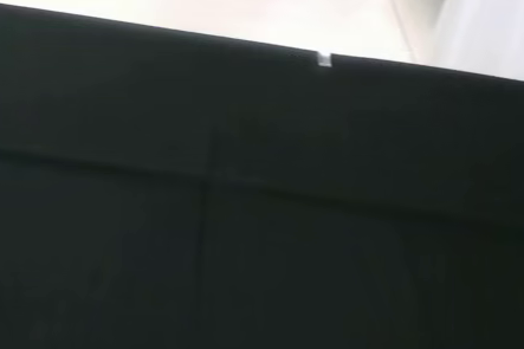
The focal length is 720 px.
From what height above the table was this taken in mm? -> around 498 millimetres
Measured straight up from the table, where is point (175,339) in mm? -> around 0 millimetres
